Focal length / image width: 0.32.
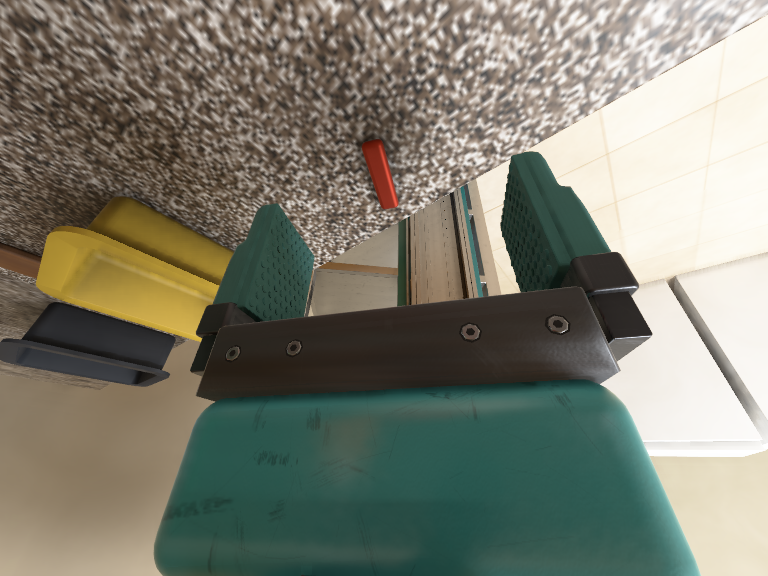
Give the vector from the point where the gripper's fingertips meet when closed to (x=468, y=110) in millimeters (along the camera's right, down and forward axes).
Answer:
(36, -52, 6)

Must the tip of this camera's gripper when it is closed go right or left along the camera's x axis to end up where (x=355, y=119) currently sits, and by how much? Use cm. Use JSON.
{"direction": "left", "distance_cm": 1.9}

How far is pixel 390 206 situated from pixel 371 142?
1.63 inches

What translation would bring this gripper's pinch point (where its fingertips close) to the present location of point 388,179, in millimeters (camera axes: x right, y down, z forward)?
(-2, -29, 34)

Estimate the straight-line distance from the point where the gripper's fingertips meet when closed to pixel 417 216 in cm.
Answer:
70.3

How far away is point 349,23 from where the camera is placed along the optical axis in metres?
0.109

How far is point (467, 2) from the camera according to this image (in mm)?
103

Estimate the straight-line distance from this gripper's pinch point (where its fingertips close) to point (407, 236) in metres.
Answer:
0.689

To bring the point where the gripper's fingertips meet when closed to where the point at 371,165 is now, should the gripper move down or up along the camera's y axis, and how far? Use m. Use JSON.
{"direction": "up", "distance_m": 0.034}

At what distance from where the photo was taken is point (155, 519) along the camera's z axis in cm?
100.8

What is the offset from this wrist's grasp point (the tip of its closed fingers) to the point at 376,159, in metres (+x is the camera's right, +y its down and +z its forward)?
(-0.009, -0.036, 0.023)

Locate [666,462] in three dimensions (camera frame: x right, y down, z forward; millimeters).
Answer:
(2107, 1302, 2080)

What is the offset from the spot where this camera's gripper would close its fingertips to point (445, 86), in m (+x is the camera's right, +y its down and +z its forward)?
(0.023, -0.058, -0.002)

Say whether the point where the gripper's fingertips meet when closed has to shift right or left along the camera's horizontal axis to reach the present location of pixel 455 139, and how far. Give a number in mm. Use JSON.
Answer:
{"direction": "right", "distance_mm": 33}

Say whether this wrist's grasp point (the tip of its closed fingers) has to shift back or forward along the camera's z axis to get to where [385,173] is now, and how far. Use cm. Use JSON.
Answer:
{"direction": "forward", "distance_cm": 3.0}

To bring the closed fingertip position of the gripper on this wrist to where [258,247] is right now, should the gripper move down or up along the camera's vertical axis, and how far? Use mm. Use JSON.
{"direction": "down", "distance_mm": 18}

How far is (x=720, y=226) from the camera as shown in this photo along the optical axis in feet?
4.563

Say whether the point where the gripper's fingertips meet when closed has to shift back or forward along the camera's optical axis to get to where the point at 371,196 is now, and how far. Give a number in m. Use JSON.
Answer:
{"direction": "forward", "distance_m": 0.051}
